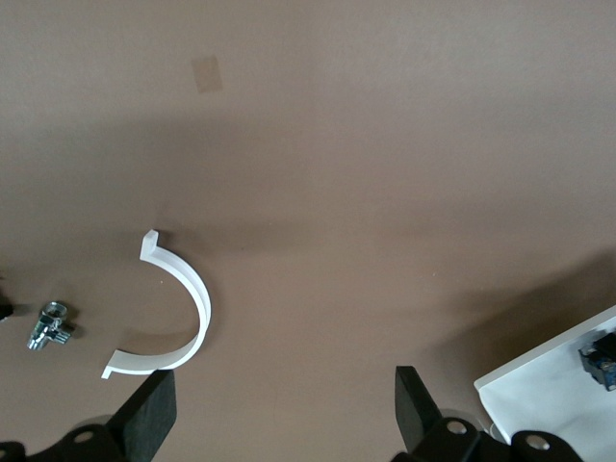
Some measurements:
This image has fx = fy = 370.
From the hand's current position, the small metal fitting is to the left.
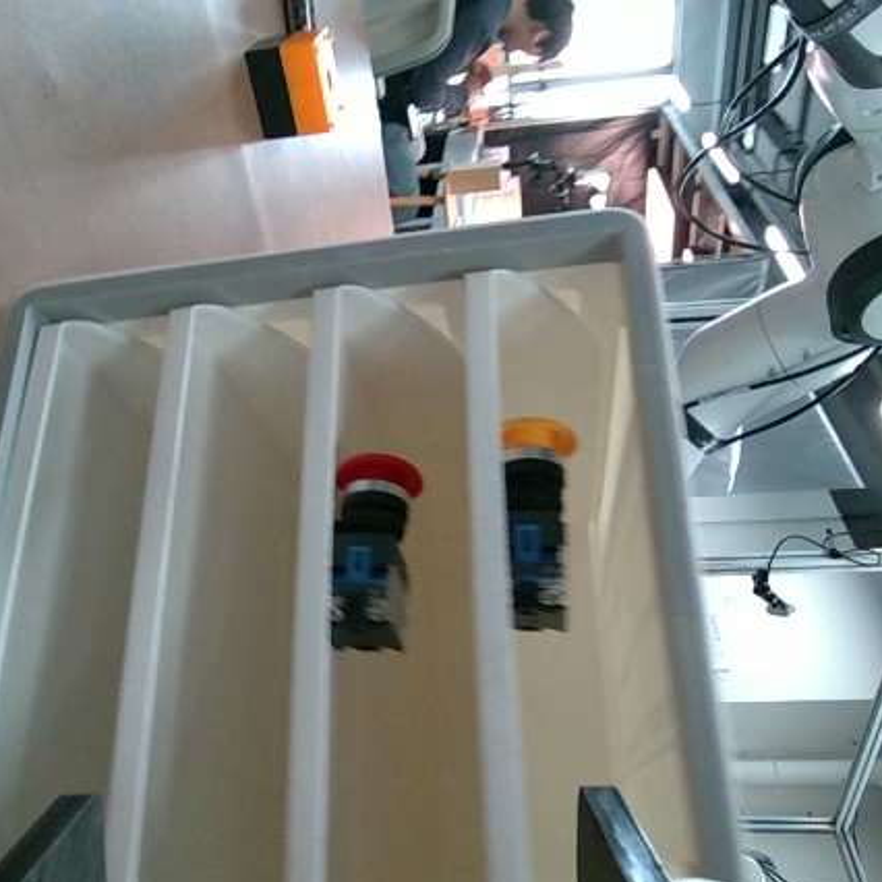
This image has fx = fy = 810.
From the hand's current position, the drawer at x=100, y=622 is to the left.
